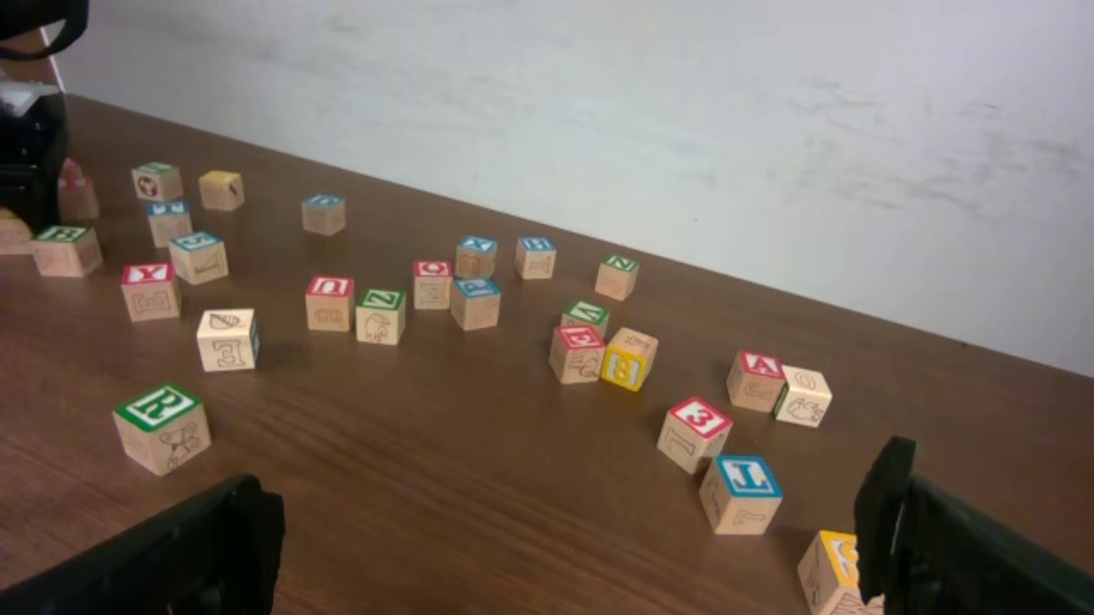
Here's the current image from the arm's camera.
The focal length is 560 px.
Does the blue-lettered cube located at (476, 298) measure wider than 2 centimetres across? yes
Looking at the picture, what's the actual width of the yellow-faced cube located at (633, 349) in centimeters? 3.1
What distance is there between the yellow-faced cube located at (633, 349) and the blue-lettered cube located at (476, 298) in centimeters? 12.7
